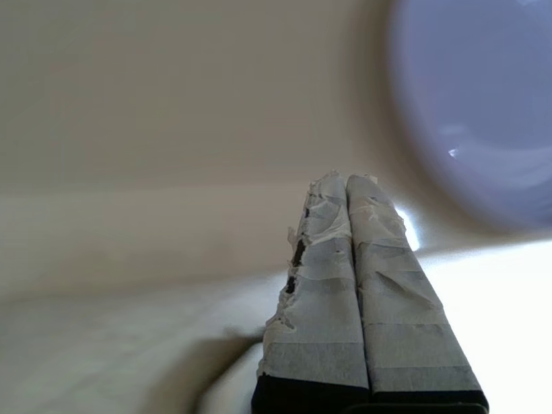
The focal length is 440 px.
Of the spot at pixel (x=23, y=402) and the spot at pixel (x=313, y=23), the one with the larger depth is the spot at pixel (x=313, y=23).
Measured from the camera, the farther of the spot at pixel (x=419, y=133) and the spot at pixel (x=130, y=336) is the spot at pixel (x=419, y=133).
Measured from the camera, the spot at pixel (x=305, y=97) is 9.7 in away.
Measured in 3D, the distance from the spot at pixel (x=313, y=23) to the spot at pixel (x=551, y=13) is 7.4 in.
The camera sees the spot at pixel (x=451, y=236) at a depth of 10.2 in.
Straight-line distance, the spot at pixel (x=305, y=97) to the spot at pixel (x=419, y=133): 3.0 in.
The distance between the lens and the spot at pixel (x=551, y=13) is 12.0 in.
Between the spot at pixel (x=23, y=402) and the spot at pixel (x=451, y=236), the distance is 9.3 in.
